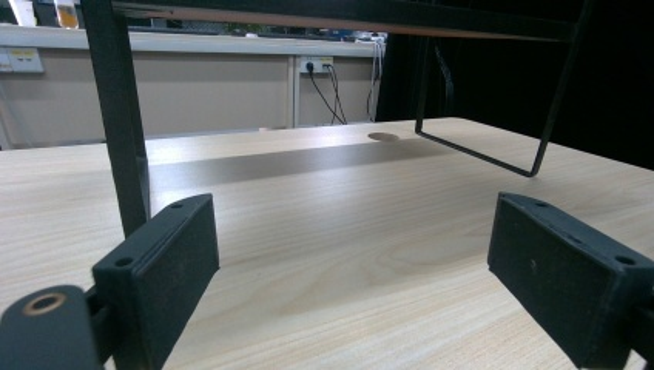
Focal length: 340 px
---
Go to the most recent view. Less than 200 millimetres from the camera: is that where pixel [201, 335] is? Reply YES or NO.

YES

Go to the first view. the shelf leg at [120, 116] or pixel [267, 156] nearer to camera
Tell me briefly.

The shelf leg at [120, 116] is closer.

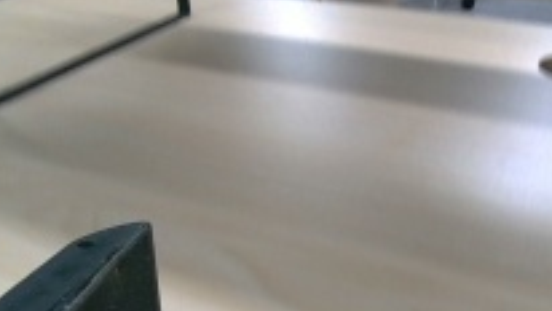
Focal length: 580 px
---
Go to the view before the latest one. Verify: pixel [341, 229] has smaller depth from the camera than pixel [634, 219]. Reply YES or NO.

YES

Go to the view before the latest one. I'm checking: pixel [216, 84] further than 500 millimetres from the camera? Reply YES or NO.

YES

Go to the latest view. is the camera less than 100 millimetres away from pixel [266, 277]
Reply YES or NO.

NO

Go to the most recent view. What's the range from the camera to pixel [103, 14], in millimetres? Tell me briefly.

I'd say 682 millimetres.

